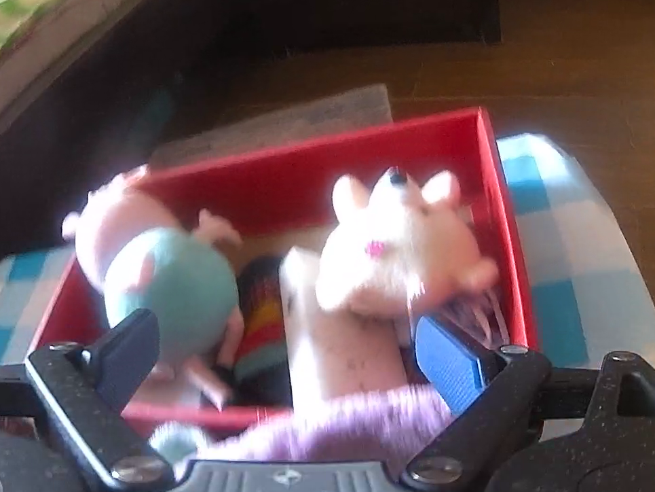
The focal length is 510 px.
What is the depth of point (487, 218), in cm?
30.7
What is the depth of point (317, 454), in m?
0.170
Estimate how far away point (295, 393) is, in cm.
22.5
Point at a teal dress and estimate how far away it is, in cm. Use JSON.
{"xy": [189, 293], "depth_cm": 25.6}
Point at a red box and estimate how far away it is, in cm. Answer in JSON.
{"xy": [280, 188], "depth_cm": 34.7}
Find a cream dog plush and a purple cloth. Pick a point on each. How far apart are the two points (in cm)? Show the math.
Cream dog plush: at (401, 253), depth ≈ 22.6 cm
Purple cloth: at (393, 425), depth ≈ 16.5 cm
Gap across the image ≈ 5.8 cm
Depth gap = 22.6 − 16.5 = 6.1 cm
Distance = √(gap across the image² + depth gap²) = √(5.8² + 6.1²) = 8.4 cm
